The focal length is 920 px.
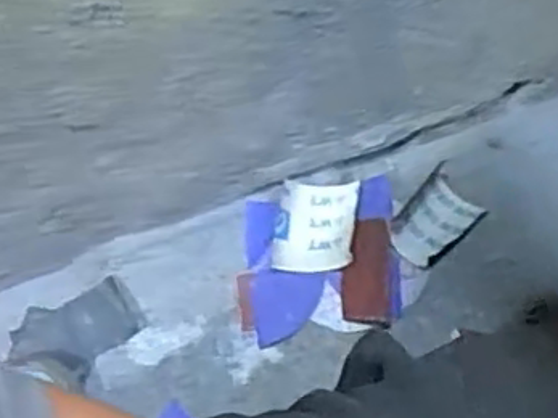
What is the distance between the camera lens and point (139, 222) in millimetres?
860

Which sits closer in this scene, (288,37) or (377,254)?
(288,37)

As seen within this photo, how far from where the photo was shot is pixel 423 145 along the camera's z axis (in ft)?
2.960

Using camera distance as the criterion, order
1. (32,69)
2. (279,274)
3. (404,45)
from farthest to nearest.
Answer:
(279,274) → (404,45) → (32,69)

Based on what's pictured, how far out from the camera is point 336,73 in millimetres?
777

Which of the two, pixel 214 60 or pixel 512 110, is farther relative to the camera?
pixel 512 110

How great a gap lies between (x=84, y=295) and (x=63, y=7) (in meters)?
0.319

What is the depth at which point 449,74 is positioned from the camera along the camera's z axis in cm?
82.3

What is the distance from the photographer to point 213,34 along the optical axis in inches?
27.23

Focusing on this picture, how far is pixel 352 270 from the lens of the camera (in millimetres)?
841

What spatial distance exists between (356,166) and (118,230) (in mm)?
232

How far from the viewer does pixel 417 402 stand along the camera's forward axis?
0.364 meters

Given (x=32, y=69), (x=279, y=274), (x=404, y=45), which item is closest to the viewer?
(x=32, y=69)

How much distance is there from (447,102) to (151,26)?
0.313 metres

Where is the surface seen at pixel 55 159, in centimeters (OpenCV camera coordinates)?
(-17.8, -4.0, 75.5)

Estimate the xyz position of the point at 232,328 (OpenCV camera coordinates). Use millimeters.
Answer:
(-42, 109, 846)

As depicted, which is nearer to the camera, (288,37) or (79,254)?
(288,37)

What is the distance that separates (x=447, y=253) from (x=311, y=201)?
13.7cm

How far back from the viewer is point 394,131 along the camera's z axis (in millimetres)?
868

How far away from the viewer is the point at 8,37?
0.640m

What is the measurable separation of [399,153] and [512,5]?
192 millimetres

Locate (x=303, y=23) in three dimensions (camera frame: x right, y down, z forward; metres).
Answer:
(0.019, -0.144, 0.713)

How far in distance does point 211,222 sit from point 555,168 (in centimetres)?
35.6
